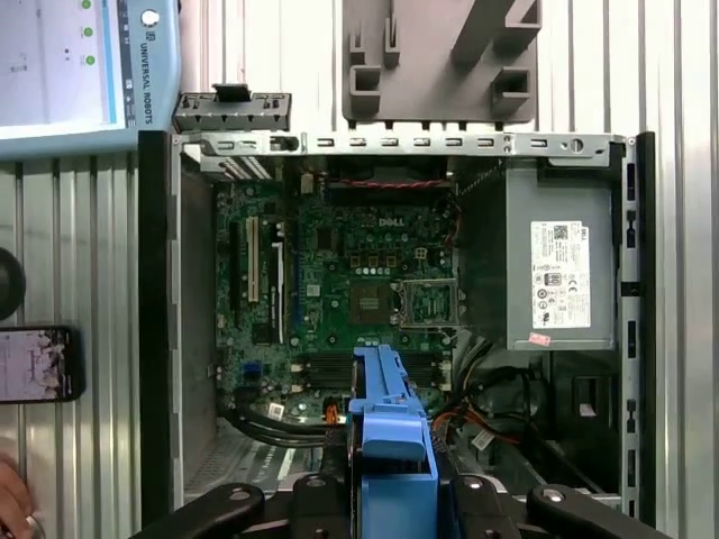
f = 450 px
Quick one: depth of the phone at [39, 365]? Reply in plain English.

The depth is 459 mm.

Quick one: depth of the motherboard at [360, 292]? Reply in plain English.

The depth is 460 mm.

Quick one: depth of the surface at [651, 364]? Reply in plain English.

The depth is 309 mm.

Quick one: depth of the surface at [526, 285]? Reply in plain English.

The depth is 322 mm.

Quick one: depth of the surface at [23, 474]? Reply in plain English.

The depth is 473 mm.

Quick one: depth of the surface at [592, 481]? Reply in plain English.

The depth is 362 mm.

Of the surface at [478, 297] and the surface at [691, 211], which is a longer way from the camera? Reply in plain English.

The surface at [691, 211], I'd say.

